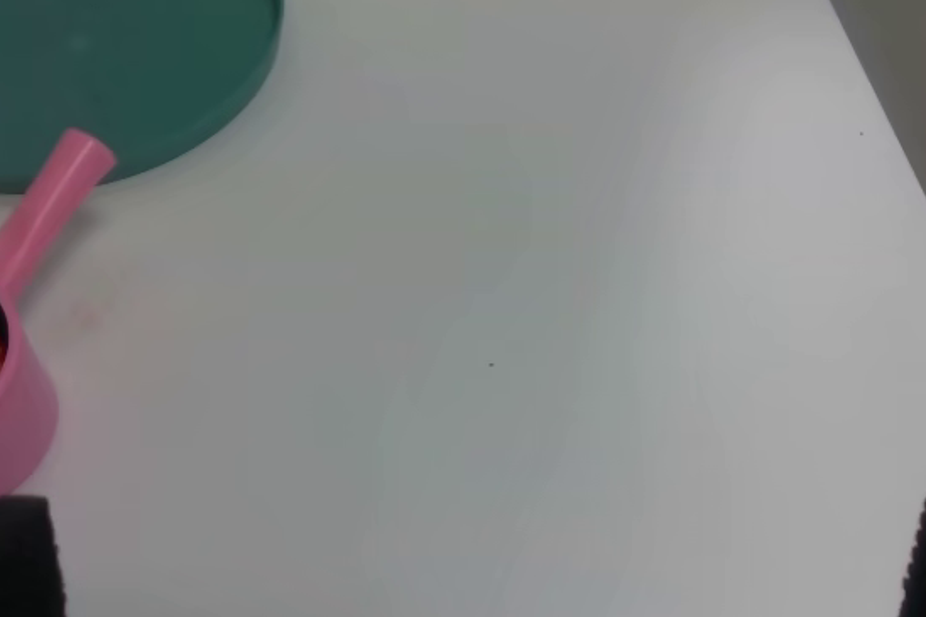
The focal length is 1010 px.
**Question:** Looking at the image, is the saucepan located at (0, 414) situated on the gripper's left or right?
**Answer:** left

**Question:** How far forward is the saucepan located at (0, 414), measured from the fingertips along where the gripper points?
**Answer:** 22.0 cm

